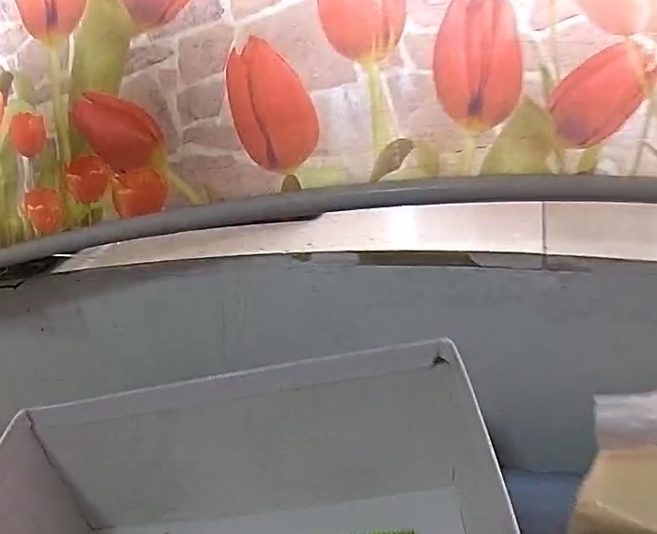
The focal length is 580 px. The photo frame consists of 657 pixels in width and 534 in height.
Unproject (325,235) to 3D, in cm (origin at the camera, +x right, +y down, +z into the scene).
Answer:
(-0.3, -2.7, 48.8)

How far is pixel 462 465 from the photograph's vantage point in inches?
12.37

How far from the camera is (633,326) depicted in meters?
0.391

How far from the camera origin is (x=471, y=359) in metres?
0.448

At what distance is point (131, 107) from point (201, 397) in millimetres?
236

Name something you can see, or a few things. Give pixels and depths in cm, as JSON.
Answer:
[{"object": "tulip-printed blind", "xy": [373, 13], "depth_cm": 35.5}]

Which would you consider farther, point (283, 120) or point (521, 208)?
point (521, 208)

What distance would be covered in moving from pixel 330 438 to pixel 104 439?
0.496 ft

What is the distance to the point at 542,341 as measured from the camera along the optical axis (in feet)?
1.387

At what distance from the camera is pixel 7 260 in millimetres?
499

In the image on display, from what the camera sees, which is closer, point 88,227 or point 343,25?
point 343,25

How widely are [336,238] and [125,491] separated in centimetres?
25.7

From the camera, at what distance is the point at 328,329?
18.99 inches

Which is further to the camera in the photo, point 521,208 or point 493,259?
point 521,208

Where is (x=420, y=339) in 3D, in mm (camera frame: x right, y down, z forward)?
(73, 57, 456)

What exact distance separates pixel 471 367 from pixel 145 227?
11.27 inches

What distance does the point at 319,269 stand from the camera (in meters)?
0.463

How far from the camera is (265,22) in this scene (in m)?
0.374
